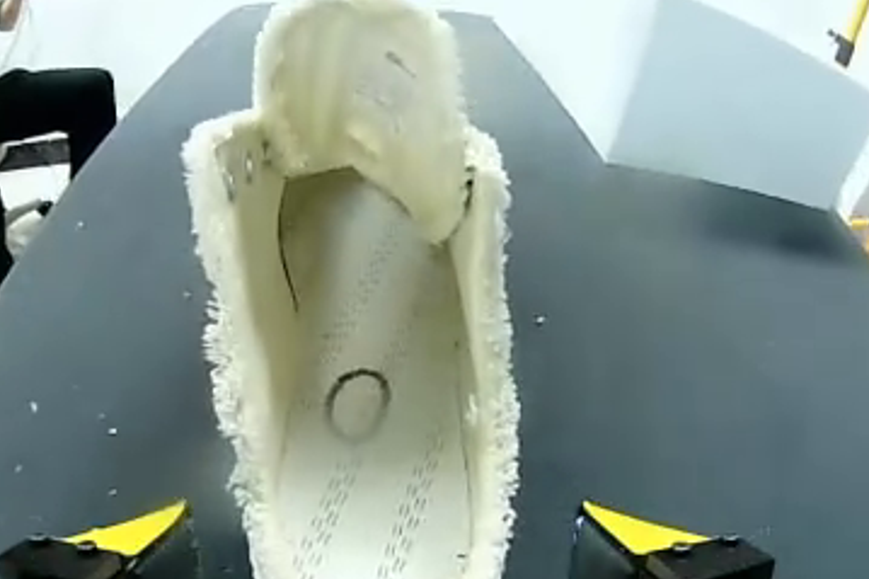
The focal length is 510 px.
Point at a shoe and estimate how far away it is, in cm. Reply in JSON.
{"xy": [366, 345], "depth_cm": 19.9}
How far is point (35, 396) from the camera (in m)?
0.180
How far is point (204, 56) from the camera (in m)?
0.425
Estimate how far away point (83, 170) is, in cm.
29.0
